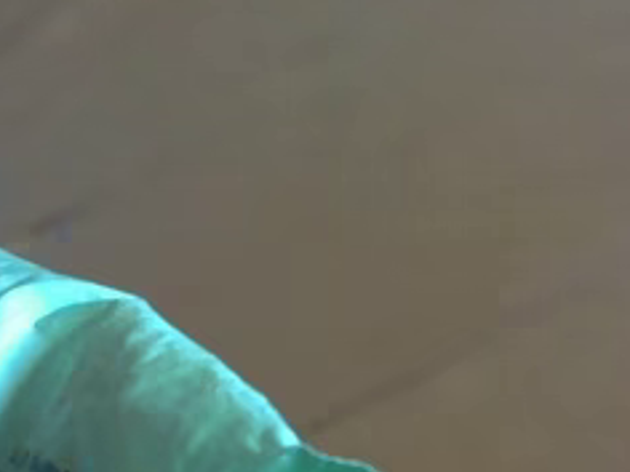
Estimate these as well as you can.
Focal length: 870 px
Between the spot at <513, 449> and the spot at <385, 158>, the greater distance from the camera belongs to the spot at <513, 449>.
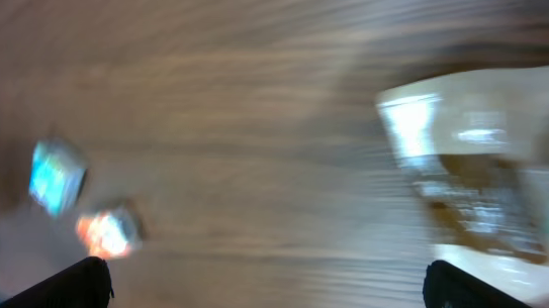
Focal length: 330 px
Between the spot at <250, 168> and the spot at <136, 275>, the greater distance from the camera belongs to the spot at <136, 275>.
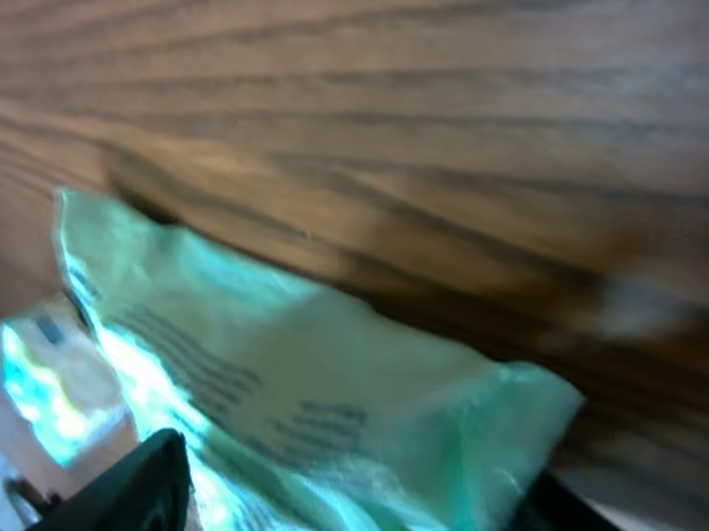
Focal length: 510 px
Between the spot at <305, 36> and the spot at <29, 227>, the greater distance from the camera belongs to the spot at <29, 227>.
